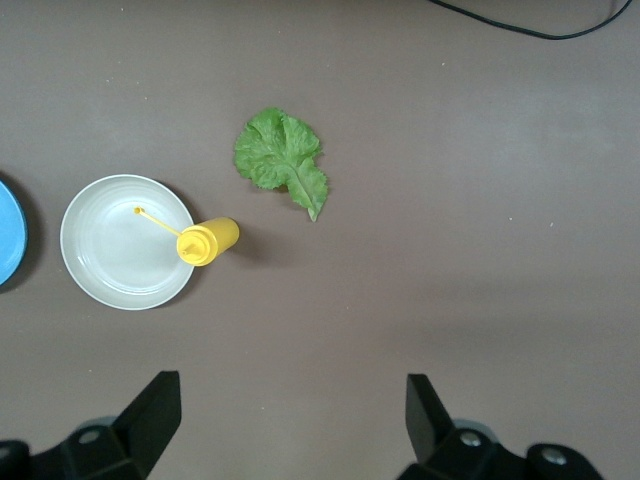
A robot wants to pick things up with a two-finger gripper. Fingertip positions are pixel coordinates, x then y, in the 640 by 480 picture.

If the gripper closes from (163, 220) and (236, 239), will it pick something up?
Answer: Yes

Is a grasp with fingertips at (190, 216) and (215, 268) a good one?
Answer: Yes

